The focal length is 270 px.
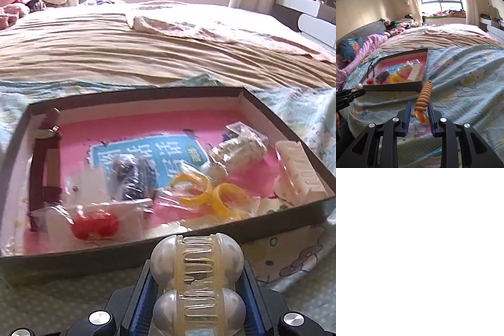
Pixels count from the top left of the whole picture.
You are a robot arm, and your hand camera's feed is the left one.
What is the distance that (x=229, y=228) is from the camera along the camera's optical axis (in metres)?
0.18

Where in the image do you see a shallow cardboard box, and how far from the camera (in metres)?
(117,251), 0.161 metres

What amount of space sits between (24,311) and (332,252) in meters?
0.26

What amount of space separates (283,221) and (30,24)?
1340mm

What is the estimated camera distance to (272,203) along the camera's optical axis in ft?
0.80

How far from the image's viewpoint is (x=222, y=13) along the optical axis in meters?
1.21

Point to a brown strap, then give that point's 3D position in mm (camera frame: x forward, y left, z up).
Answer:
[44,171], at (190, 95, 0)

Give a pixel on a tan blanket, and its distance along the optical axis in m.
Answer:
(152, 53), 0.584 m

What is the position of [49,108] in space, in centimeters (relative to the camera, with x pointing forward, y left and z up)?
(31.5, 15.1, 7.9)

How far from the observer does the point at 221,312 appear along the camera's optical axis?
7.9 cm

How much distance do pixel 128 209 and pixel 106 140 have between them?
0.480 ft

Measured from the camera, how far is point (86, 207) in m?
0.18

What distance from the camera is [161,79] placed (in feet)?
1.55

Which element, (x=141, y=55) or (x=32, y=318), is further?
(x=141, y=55)

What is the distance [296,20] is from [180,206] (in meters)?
2.57

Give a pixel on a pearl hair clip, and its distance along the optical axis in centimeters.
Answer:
(197, 288), 8.7 centimeters

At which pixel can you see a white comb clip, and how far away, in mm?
(297, 169), 228 mm

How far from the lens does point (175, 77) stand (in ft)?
1.60

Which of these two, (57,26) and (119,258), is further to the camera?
(57,26)

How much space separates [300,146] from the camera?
9.81 inches

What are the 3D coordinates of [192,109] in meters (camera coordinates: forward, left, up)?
(0.372, -0.033, 0.083)

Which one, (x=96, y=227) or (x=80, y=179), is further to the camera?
(x=80, y=179)
